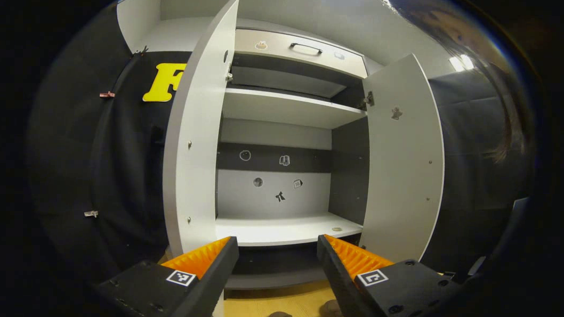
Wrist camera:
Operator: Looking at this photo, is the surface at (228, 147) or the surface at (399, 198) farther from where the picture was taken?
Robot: The surface at (228, 147).
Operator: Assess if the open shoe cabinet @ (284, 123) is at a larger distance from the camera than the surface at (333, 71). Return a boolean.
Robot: True
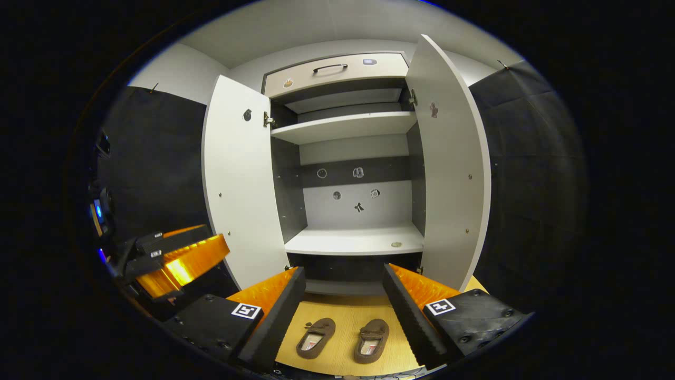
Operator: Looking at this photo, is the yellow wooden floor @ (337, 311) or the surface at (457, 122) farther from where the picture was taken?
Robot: The yellow wooden floor @ (337, 311).
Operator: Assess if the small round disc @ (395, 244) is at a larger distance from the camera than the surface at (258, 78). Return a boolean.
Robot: False
